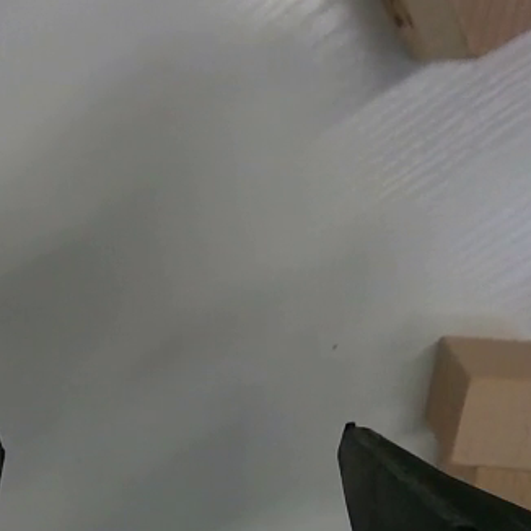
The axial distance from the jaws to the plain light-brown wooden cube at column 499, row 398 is 2.3 centimetres.
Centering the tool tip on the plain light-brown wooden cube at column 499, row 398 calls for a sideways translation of 9.1 centimetres right.
